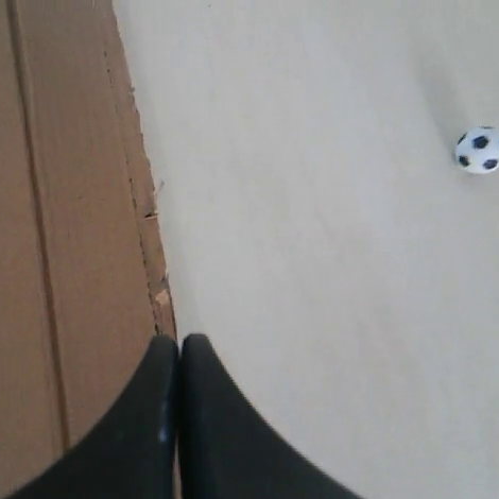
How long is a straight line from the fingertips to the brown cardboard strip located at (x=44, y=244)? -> 21.0 centimetres away.
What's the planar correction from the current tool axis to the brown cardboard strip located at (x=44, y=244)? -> The gripper should go 8.1 centimetres left and 4.3 centimetres down.
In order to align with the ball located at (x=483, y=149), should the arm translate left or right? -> Going by the photo, right.
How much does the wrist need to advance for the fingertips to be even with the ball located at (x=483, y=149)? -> Approx. 32.0 centimetres.
